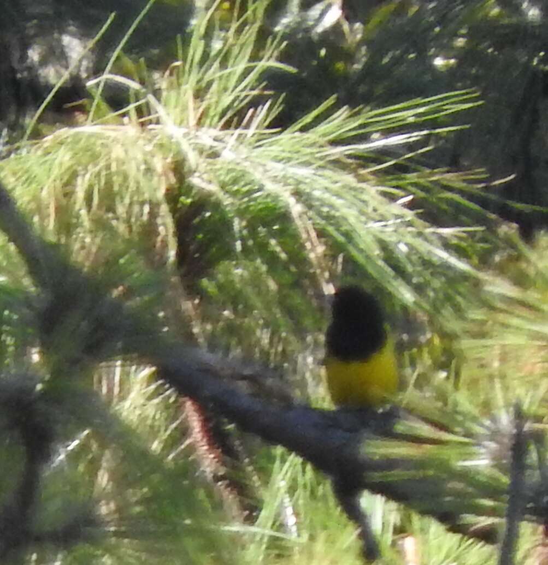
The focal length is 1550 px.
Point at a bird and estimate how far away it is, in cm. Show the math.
Pixel: (359, 351)
Edge pixels: (352, 285), (366, 407)
Size in the image = √((366 - 352)² + (407 - 285)²) = 123 px
Real size ≈ 9.7 cm
Depth = focal length × real size / size in the image = 1550 × 9.7 / 123 = 122.2 cm
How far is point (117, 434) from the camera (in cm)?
84.7
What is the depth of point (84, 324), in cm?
83.4
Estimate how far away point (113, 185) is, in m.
1.086
